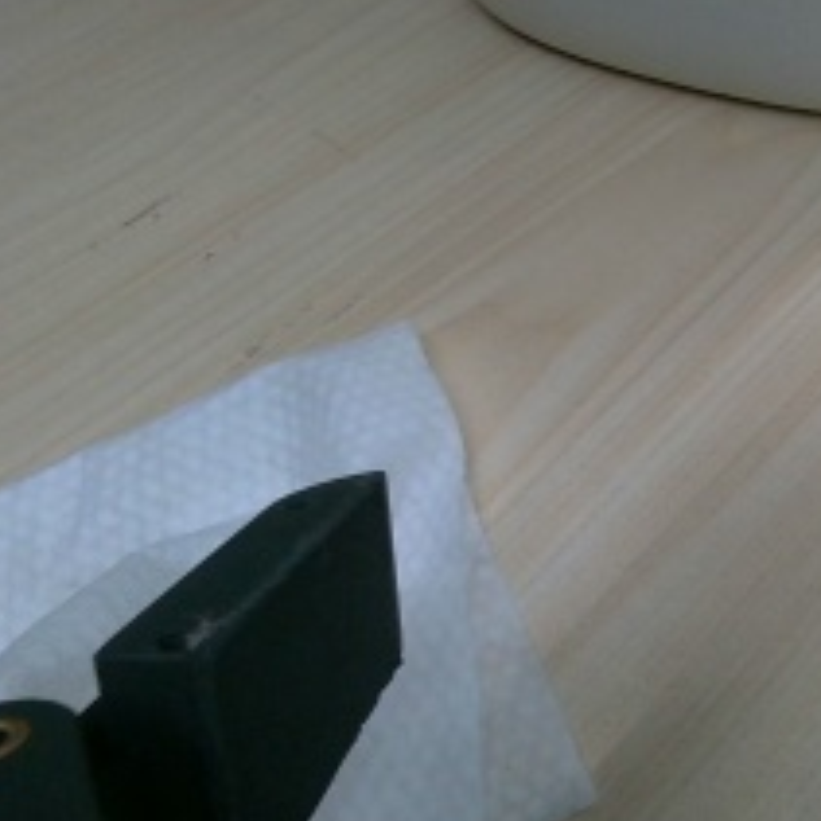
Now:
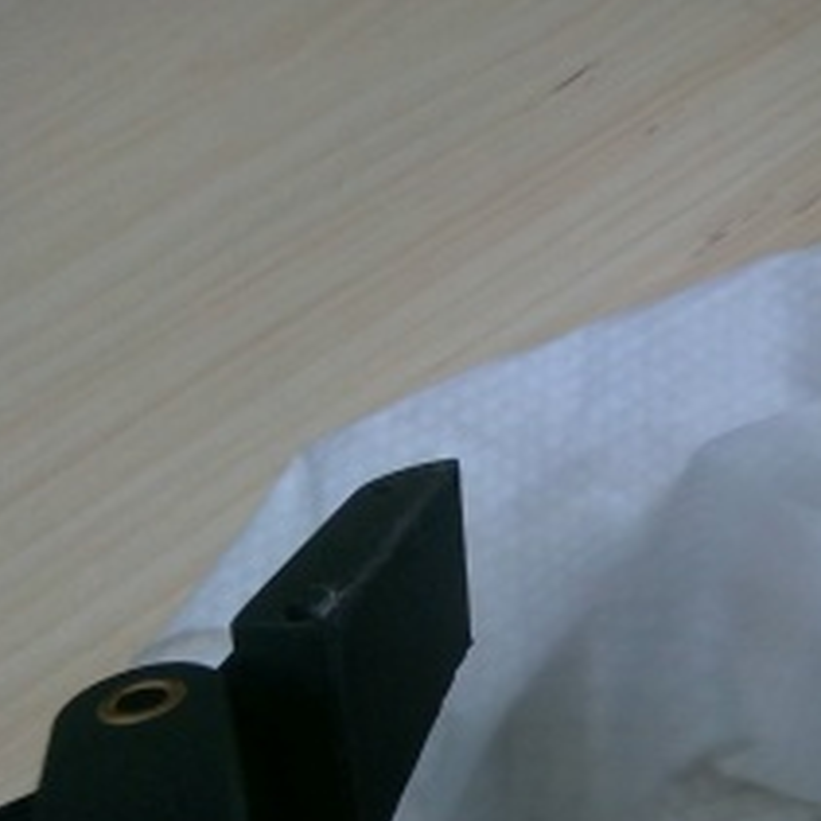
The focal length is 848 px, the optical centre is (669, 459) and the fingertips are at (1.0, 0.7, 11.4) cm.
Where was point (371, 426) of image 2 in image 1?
out of view
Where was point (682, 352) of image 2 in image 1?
[177, 462]
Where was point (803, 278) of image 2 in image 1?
[295, 381]
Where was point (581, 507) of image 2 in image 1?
[70, 624]
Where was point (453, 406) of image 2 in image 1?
out of view
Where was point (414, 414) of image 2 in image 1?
out of view
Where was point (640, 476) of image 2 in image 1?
[132, 586]
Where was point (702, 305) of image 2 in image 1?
[197, 416]
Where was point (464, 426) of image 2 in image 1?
out of view
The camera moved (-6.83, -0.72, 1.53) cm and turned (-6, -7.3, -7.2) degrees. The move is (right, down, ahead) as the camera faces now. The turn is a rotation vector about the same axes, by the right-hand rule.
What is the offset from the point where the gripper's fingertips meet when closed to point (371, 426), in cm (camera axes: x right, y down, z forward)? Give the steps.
Same point in image 1: out of view, so can't triangulate
Depth ≈ 13.6 cm
Right of the camera = (x − centre x) × depth ÷ focal length = (371 − 669) × 13.6 ÷ 848 = -4.8 cm
Down from the camera = (y − centre y) × depth ÷ focal length = (426 − 459) × 13.6 ÷ 848 = -0.5 cm
Offset = (right, down, depth) − fingertips = (-4.8, -0.5, 13.6) − (1.0, 0.7, 11.4) = (-5.8, -1.2, 2.2) cm
Between the fingers? no
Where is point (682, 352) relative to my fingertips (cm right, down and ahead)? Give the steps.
Same point in image 1: (177, 462)
Lens distortion: small
Without the rotation = (177, 462) rotated by (6, 7.3, 7.2) degrees = (317, 324)
Parallax in x = 317 − 682 = -365 px
Pixels from centre = 317 − 669 = -352 px
Depth = (focal length × move right − pixels from centre × move ahead) ÷ parallax = (848 × (-6.83) − (-352) × 1.53) ÷ (-365) = (-5791.84 − (-538.56)) ÷ (-365) = -5253.28 ÷ (-365) = 14.4 cm
Right of the camera = (x − centre x) × depth ÷ focal length = (682 − 669) × 14.4 ÷ 848 = 0.2 cm
Down from the camera = (y − centre y) × depth ÷ focal length = (352 − 459) × 14.4 ÷ 848 = -1.8 cm
Offset = (right, down, depth) − fingertips = (0.2, -1.8, 14.4) − (1.0, 0.7, 11.4) = (-0.8, -2.5, 3.0) cm
Between the fingers? no
